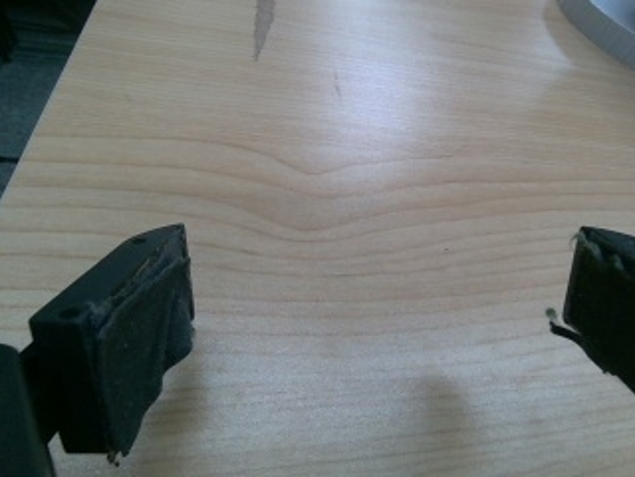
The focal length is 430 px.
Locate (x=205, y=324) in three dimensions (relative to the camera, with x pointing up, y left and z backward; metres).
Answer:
(-0.022, 0.029, -0.112)

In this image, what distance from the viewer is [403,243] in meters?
0.137

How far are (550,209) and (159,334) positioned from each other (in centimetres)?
14.3

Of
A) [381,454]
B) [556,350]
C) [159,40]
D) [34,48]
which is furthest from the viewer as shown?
[34,48]

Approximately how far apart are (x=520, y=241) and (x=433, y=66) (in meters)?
0.103

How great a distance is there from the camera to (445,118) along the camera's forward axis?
18.0 cm

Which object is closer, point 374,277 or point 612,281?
point 612,281

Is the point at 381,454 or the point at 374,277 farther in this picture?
the point at 374,277

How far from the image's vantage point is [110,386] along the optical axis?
0.208 feet

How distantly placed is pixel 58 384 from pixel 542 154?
7.22 inches

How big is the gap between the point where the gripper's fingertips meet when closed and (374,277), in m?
0.017

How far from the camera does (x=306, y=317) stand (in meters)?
0.117

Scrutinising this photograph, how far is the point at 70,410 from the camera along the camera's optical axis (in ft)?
0.208

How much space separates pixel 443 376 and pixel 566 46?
0.733 ft

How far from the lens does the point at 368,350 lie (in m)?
0.114

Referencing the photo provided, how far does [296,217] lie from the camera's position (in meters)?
0.137

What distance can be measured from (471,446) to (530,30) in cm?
24.0

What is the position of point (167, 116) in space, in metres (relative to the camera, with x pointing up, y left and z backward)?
(0.044, 0.053, -0.155)

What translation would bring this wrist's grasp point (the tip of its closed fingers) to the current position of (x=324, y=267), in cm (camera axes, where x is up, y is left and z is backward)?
(-0.2, 1.3, -1.5)

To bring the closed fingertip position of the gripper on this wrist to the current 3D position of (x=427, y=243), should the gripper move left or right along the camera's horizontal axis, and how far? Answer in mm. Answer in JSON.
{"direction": "right", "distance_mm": 21}

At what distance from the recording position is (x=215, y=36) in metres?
0.190

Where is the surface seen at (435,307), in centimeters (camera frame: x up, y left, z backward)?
(-2.0, -3.5, -12.5)

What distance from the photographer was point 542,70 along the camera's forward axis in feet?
0.718

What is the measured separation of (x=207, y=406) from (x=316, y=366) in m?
0.028

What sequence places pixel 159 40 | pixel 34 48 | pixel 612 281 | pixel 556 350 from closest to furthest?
pixel 612 281, pixel 556 350, pixel 159 40, pixel 34 48

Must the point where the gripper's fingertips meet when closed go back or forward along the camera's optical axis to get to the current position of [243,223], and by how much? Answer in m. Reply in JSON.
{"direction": "forward", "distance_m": 0.021}
